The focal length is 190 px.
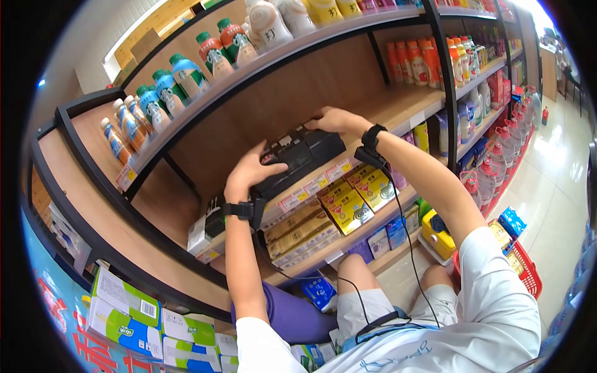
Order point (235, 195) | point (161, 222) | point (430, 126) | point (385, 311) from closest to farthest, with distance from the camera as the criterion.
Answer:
point (235, 195), point (161, 222), point (385, 311), point (430, 126)

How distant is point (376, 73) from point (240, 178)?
75.7 cm

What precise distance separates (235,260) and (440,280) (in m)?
0.790

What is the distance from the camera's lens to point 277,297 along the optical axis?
19.82 inches

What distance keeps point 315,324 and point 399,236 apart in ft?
1.848

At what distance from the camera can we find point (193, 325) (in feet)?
1.250

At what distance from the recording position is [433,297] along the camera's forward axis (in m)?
0.524

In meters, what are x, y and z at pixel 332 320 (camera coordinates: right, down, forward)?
(0.097, 0.627, 0.734)

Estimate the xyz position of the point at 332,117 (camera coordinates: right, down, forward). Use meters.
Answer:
(0.047, -0.155, 0.414)

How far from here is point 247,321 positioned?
276 mm

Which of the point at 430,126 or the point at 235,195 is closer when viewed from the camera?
the point at 235,195

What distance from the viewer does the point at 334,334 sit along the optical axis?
0.643 metres

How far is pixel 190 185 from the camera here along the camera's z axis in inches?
27.84

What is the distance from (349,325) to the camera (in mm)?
539

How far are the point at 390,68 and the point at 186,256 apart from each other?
3.620 feet

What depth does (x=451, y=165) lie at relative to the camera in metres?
0.669

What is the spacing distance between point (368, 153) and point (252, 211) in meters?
0.277

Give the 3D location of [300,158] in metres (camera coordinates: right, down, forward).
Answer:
(-0.028, -0.071, 0.490)

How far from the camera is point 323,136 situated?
0.488 meters

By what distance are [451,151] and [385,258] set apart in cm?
61.7

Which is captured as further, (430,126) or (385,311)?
(430,126)

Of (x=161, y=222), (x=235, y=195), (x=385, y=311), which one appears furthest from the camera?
(x=385, y=311)
